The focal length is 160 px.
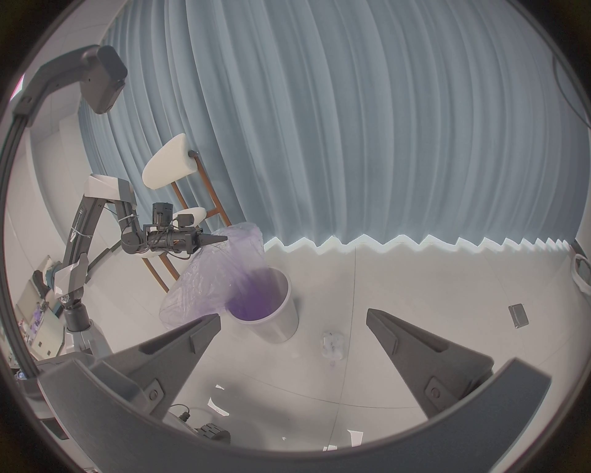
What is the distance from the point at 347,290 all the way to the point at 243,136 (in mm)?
871

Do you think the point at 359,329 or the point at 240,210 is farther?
the point at 240,210

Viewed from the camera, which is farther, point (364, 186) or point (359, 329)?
point (364, 186)

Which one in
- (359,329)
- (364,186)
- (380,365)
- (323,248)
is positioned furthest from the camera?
(323,248)

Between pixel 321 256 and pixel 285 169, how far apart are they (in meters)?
0.490

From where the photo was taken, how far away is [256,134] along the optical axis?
63.0cm

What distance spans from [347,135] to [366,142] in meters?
0.097

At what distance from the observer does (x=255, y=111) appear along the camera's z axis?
58.1 cm

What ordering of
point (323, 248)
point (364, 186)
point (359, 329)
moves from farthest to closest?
point (323, 248), point (364, 186), point (359, 329)

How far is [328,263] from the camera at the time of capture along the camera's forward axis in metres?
0.791

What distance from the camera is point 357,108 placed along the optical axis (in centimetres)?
50.1

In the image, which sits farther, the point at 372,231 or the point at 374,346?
the point at 372,231

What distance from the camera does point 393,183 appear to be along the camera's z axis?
0.590 metres

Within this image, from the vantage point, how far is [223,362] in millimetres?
494

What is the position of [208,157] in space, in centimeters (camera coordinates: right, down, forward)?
(-49.7, -46.0, 79.2)

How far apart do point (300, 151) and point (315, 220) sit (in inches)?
13.68

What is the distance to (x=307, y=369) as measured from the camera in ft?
1.408

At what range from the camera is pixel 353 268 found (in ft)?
2.367

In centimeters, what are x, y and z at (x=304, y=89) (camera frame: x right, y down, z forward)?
(4.2, -61.0, 51.2)

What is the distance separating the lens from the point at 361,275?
677mm

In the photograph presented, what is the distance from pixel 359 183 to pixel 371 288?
468mm

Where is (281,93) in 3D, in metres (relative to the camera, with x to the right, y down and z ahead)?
(-0.054, -0.585, 0.513)

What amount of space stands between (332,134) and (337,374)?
86.3 centimetres
